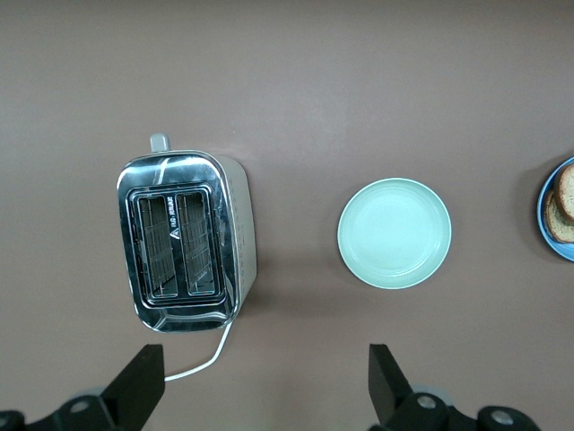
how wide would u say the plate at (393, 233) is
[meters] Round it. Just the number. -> 0.20
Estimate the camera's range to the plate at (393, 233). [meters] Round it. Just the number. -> 0.62
